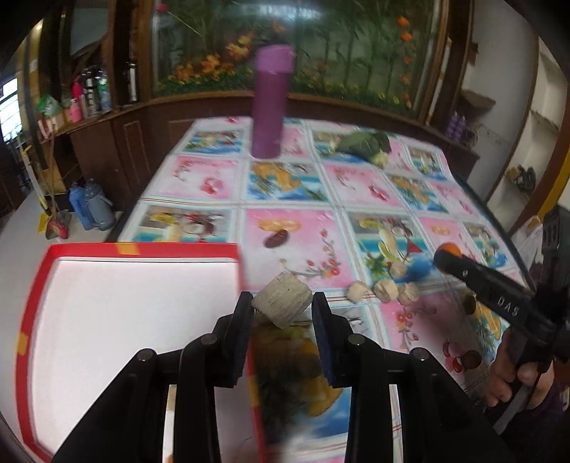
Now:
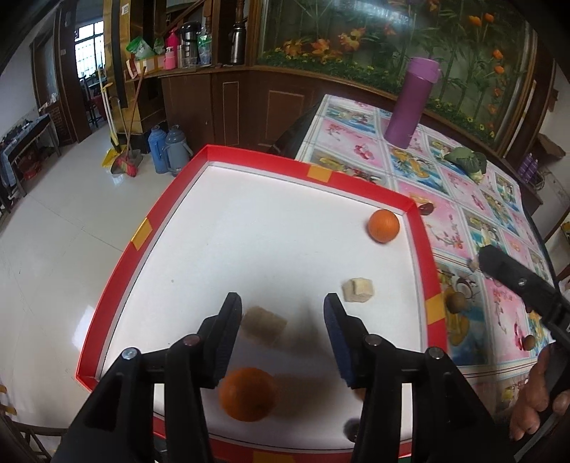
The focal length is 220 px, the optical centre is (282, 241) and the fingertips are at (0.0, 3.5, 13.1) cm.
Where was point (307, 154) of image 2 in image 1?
[137, 217]
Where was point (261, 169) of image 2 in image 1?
[89, 256]
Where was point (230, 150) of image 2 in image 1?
[66, 243]
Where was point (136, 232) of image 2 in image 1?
[18, 343]
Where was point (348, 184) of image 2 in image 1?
[157, 250]
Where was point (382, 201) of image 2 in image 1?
[199, 256]
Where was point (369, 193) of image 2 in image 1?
[181, 252]
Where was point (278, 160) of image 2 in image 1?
[96, 245]
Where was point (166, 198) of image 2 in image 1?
[31, 303]
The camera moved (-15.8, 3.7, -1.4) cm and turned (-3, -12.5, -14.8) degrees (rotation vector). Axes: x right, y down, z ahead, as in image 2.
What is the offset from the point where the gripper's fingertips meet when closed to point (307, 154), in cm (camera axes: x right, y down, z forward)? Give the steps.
Same point in image 1: (137, 217)
Lens distortion: too large to triangulate
Estimated depth ≈ 30.3 cm
Right of the camera ≈ 3.7 cm
Down from the camera ≈ -12.6 cm
From the fingertips = (right, down, depth) - fingertips = (3.7, -12.6, 30.3) - (0.0, 3.5, 13.1) = (3.7, -16.1, 17.2) cm
Would the fingertips close on that exact spot? no
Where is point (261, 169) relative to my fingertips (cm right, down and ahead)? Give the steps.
Same point in image 1: (89, 256)
Lens distortion: too large to triangulate
Estimated depth ≈ 24.6 cm
Right of the camera ≈ -2.4 cm
Down from the camera ≈ -8.3 cm
From the fingertips = (right, down, depth) - fingertips = (-2.4, -8.3, 24.6) - (0.0, 3.5, 13.1) = (-2.4, -11.8, 11.5) cm
Would the fingertips close on that exact spot? no
